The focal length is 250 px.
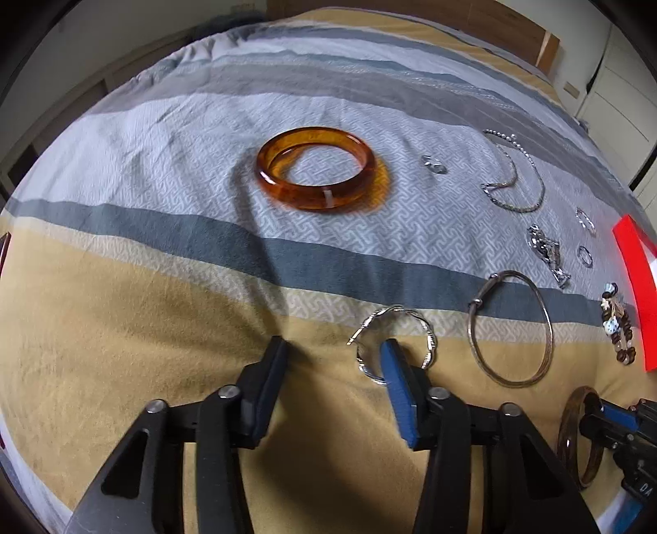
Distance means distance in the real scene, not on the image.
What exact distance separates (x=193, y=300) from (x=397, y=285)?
92 millimetres

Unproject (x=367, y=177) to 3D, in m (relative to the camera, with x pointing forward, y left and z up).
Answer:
(0.135, -0.019, 0.058)

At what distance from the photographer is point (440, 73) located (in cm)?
32.6

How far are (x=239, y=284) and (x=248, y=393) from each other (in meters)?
0.047

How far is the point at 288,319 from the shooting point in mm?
101

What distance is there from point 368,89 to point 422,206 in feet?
0.665

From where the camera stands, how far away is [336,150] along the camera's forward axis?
0.158 metres

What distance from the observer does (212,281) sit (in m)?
0.102

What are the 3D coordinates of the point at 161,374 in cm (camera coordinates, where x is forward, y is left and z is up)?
(8.0, 7.0, -3.8)

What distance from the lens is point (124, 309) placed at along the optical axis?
88 millimetres

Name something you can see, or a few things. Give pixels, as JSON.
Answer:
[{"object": "amber bangle", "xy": [316, 168]}, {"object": "small twisted silver hoop", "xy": [428, 332]}, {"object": "wooden headboard", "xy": [472, 20]}]

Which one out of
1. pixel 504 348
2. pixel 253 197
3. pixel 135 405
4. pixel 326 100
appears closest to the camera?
pixel 135 405

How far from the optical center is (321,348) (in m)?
0.097

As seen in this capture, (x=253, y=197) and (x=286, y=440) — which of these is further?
(x=253, y=197)

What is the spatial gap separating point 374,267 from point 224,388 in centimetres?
8.3

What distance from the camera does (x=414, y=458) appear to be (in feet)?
0.256

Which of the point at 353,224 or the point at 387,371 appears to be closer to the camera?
the point at 387,371

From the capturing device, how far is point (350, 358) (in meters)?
0.096
